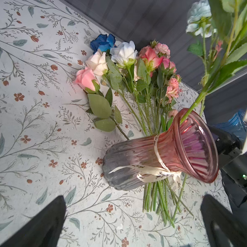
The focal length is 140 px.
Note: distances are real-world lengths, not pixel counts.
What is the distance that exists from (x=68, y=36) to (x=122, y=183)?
39.3 cm

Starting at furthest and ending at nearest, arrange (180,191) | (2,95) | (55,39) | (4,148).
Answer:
1. (180,191)
2. (55,39)
3. (2,95)
4. (4,148)

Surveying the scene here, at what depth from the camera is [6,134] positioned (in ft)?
0.821

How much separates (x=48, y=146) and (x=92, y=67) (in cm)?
21.4

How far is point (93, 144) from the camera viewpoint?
33.1 centimetres

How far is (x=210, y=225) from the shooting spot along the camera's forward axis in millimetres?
80

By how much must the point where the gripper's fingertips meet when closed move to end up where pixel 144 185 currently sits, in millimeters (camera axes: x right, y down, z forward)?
(51, 108, 280)

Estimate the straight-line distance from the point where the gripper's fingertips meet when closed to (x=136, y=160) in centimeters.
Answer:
13.6

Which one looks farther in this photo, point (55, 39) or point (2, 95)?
point (55, 39)

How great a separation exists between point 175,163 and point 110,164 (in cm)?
14.2

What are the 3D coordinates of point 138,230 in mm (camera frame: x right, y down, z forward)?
(36, 234, 319)

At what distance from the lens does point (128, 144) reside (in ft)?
0.865

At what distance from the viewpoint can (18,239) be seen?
6.4cm

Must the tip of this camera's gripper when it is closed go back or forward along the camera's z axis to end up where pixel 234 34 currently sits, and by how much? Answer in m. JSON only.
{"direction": "forward", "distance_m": 0.036}

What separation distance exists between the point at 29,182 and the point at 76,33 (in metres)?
0.387

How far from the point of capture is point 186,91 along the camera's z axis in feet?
2.448

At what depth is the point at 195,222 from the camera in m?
0.434

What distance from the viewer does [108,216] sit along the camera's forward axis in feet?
0.963

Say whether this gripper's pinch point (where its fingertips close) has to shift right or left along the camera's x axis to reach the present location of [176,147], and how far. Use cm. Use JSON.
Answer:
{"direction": "right", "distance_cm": 5.8}

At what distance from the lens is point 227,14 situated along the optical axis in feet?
0.416

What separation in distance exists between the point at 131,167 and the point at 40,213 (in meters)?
0.167

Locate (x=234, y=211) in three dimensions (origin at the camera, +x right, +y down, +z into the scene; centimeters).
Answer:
(53.2, 39.7, 62.2)

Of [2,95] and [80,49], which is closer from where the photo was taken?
[2,95]

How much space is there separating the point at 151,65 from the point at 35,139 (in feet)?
1.233

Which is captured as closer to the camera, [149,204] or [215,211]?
[215,211]

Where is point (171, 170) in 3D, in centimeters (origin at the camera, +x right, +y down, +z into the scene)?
(7.1, 6.5, 19.7)

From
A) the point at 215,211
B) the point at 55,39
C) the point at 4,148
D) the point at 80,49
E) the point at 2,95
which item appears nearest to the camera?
the point at 215,211
